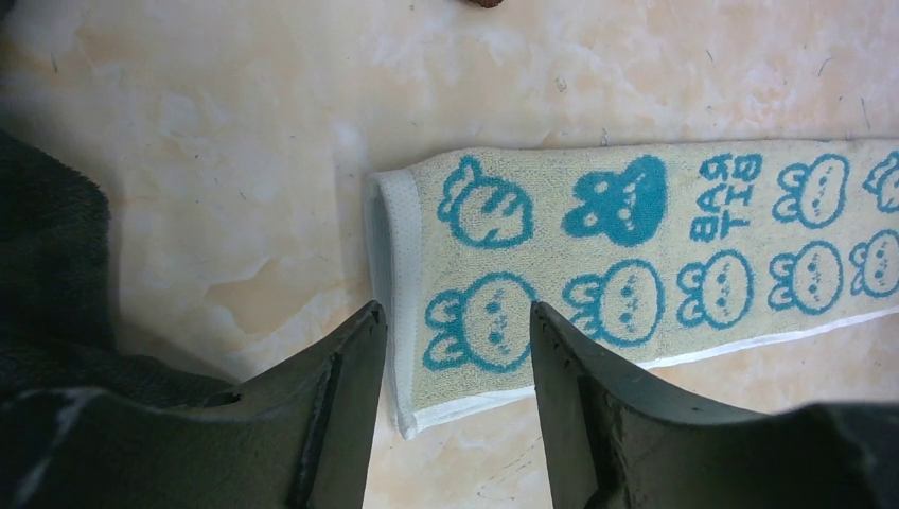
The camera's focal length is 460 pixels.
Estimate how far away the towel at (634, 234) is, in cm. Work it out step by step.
Real size ≈ 13.1 cm
Endpoints: (612, 147), (667, 364)
Size in pixels = sqrt((667 - 612)^2 + (364 - 147)^2) = 224 px
Distance from the camera = focal length * real size / size in pixels = 460 * 13.1 / 224 = 26.9 cm
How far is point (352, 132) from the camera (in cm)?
20.0
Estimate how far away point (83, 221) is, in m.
0.143
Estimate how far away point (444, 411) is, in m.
0.227
